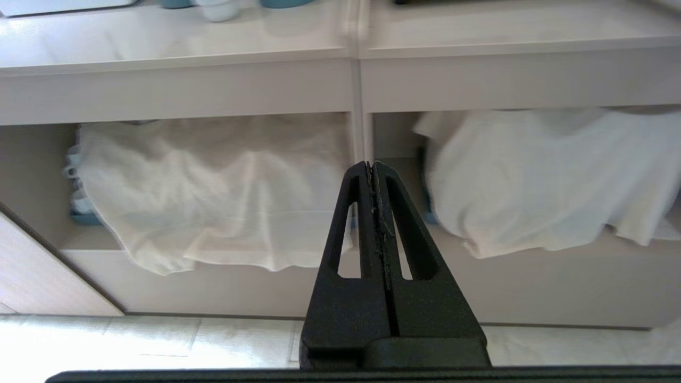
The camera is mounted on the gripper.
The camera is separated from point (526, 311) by 986 millimeters.
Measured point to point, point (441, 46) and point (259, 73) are 256 millimeters apart.
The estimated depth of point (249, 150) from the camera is 777 millimeters.
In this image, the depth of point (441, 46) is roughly 455 millimeters.
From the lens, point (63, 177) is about 933 millimeters away.
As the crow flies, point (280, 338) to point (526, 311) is 745 millimeters.
